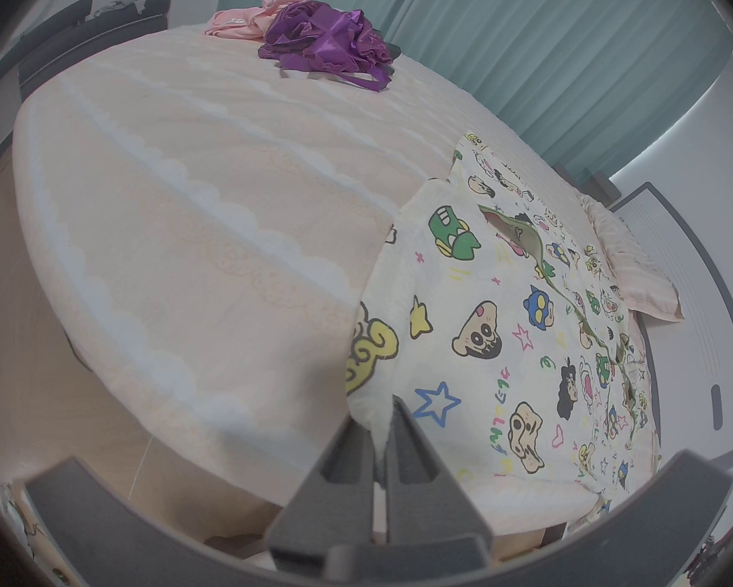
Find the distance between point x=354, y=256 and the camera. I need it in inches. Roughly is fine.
5

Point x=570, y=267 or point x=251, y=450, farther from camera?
point x=570, y=267

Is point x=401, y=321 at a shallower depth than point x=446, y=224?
Yep.

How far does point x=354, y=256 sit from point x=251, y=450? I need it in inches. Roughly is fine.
4

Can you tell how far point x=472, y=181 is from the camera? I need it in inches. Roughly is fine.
9

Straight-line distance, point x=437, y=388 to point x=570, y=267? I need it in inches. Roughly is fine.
13

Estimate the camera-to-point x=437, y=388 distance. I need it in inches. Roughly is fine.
4

